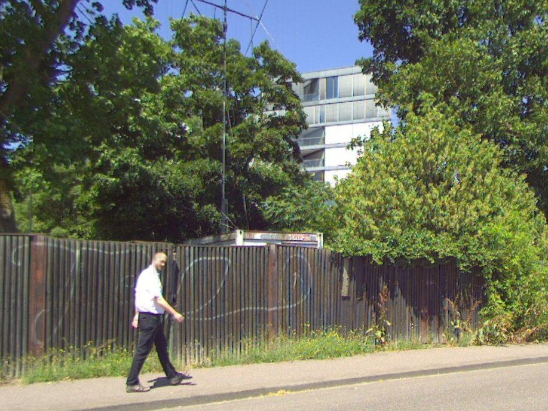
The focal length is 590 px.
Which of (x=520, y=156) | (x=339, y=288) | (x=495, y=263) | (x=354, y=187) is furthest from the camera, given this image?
(x=520, y=156)

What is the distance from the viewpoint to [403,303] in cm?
1268

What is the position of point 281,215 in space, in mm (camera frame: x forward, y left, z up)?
(28944, -421, -488)

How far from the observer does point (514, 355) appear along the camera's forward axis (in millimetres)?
10684

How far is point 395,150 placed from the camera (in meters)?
17.7

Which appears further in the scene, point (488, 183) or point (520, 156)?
point (520, 156)

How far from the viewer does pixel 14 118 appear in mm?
16376

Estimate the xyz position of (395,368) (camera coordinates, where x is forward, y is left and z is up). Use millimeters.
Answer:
(9244, -1985, -2556)

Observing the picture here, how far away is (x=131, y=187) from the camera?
28.9 meters

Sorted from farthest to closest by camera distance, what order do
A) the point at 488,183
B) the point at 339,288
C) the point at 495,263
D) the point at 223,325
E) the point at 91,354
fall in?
the point at 488,183 > the point at 495,263 > the point at 339,288 > the point at 223,325 > the point at 91,354

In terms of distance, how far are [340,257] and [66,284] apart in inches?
205

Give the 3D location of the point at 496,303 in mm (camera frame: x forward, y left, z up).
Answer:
(13920, -5537, -2299)

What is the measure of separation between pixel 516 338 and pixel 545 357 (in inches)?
95.6

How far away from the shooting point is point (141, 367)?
26.5 ft

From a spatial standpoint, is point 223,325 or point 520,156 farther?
point 520,156

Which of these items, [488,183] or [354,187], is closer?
[488,183]

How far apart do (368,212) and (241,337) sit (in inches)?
357

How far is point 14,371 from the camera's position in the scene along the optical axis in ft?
28.5

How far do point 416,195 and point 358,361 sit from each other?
746cm

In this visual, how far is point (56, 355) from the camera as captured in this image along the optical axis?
29.4ft

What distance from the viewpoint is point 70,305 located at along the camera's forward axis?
367 inches

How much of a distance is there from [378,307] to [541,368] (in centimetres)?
359

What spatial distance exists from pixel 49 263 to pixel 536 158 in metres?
16.7
